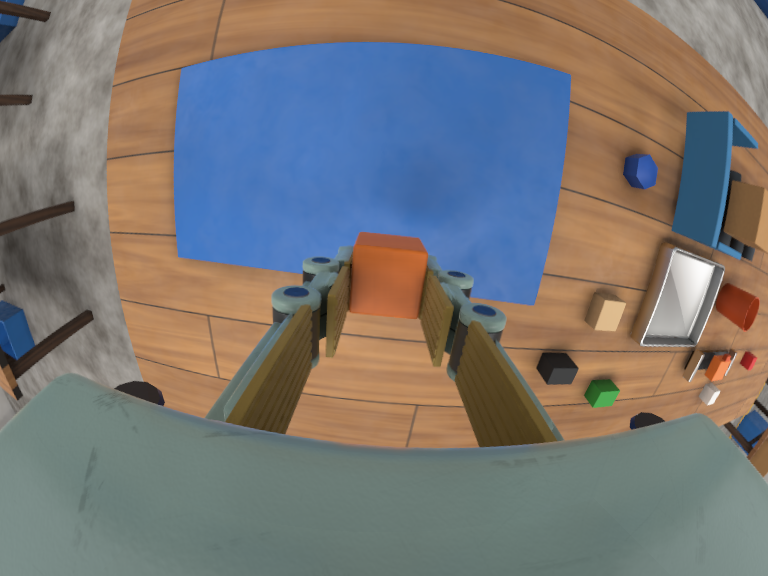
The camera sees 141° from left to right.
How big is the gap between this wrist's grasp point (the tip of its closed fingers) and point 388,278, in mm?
21

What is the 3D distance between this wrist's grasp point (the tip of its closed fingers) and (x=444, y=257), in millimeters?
134

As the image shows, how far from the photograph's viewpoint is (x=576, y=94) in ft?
0.974

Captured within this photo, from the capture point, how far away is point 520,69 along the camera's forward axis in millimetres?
235

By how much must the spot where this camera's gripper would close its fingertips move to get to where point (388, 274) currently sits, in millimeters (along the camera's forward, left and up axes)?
(-21, -1, 5)

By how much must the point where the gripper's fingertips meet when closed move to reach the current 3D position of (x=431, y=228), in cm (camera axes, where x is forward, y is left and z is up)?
(10.8, -4.7, 5.7)

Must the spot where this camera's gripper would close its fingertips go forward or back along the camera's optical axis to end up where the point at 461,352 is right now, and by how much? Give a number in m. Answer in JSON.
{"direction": "back", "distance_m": 0.071}

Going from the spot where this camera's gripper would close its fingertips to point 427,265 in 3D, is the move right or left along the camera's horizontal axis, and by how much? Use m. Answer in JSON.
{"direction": "right", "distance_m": 0.026}

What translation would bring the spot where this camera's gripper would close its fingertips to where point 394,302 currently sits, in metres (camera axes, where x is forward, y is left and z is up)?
(-0.015, -0.005, -0.012)

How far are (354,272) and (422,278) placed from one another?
40 mm

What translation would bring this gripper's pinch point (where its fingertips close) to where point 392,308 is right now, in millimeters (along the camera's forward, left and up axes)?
(-14, -4, -15)

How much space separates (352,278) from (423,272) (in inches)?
1.62

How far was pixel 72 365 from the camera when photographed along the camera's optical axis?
58.42 inches

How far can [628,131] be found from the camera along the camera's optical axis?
12.13 inches

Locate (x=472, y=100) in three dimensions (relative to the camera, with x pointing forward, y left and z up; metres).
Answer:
(0.256, -0.086, 0.182)

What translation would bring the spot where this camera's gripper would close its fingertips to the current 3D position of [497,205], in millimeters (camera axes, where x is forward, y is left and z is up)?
(89, -112, 79)

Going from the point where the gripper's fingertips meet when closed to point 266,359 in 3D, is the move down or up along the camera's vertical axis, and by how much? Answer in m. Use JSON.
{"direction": "down", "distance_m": 0.023}

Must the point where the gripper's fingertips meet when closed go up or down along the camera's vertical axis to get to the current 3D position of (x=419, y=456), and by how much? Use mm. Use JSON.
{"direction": "down", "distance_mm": 21}

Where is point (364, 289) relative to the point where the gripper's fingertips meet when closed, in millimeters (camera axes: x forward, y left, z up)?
(-18, 13, -4)

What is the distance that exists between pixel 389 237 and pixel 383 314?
0.168 feet
